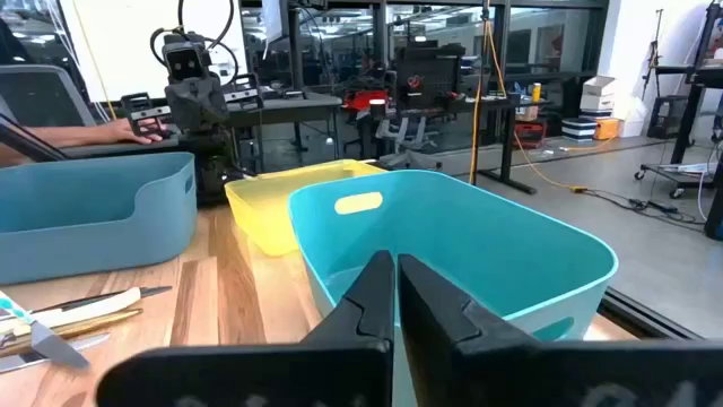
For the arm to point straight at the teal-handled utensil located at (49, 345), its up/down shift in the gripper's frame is 0.184m down.
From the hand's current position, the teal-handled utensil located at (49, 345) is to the left.
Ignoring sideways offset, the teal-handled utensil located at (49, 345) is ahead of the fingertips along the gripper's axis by 0.170m.
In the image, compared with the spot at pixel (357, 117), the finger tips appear lower.
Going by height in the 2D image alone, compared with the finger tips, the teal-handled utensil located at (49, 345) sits lower.
